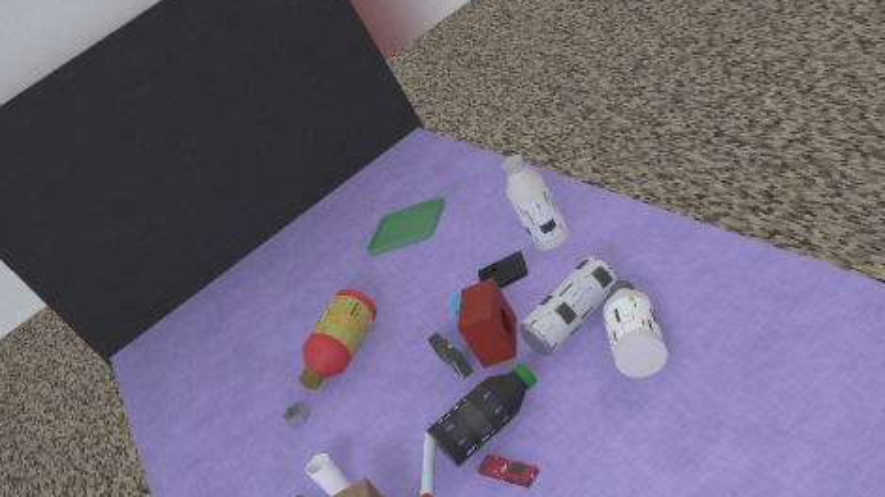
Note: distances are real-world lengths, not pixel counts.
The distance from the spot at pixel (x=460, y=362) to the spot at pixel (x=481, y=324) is 6.4 centimetres.
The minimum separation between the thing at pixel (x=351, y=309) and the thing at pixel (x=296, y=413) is 2.1 centimetres.
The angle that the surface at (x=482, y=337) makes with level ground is 90 deg.
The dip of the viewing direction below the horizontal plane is 27 deg.
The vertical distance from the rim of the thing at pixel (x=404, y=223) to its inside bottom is 1.1 centimetres.
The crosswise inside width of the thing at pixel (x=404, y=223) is 10.6 centimetres.
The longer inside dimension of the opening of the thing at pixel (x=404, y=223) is 12.6 centimetres.
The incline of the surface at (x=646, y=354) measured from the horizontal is 90 deg.
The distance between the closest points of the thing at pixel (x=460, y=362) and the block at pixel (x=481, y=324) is 1.4 centimetres.
